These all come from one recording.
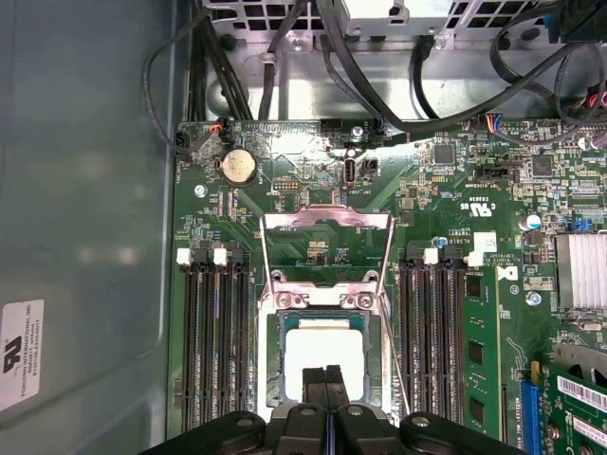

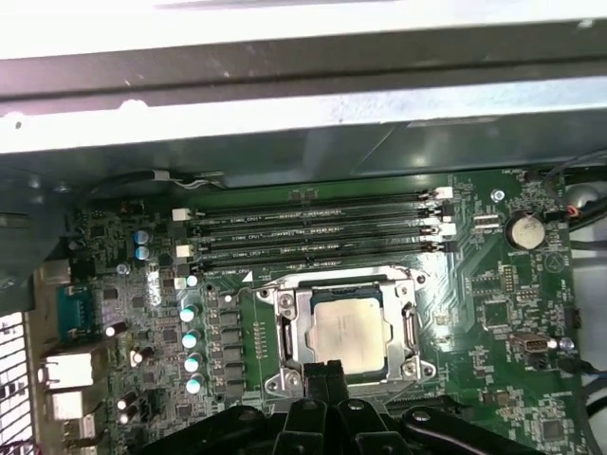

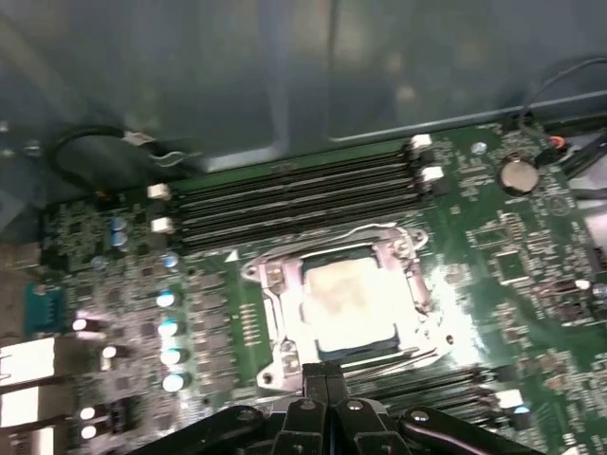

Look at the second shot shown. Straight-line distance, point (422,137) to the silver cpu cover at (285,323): 0.133 metres.
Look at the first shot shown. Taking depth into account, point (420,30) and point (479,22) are 0.107 metres apart.
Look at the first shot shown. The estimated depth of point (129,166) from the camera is 0.178 metres.
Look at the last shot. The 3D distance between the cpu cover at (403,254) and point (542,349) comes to 0.085 metres.
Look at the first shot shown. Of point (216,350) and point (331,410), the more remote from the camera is point (216,350).
